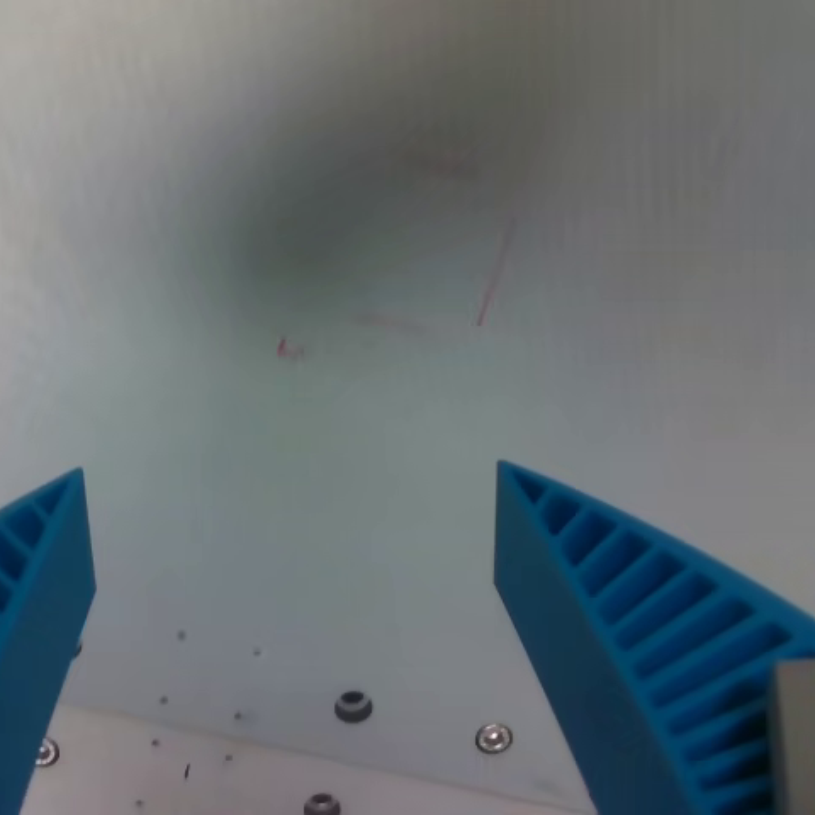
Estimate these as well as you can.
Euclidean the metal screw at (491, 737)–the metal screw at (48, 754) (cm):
21.3
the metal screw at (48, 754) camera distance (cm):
49.7
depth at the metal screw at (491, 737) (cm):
49.8
